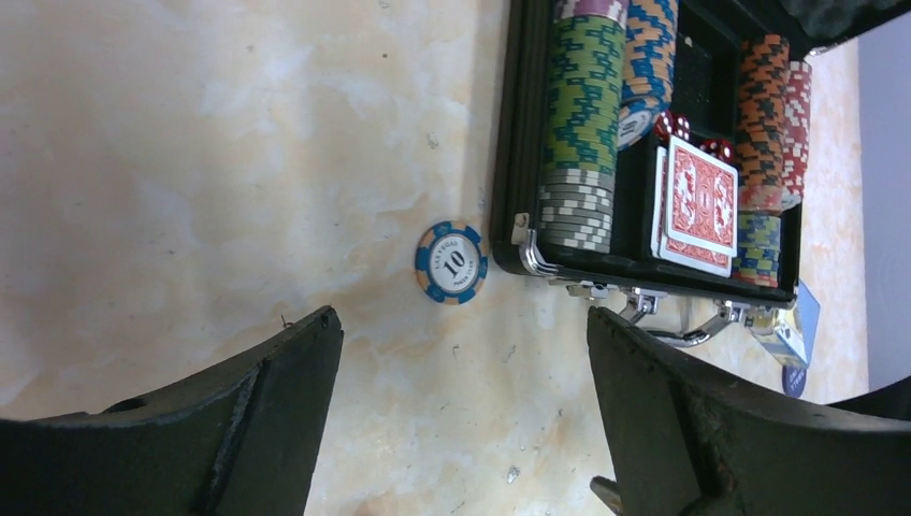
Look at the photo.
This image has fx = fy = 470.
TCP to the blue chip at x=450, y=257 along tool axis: 6 centimeters
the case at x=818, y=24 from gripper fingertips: 40 centimeters
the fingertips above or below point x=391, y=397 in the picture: above
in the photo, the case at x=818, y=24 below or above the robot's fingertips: above
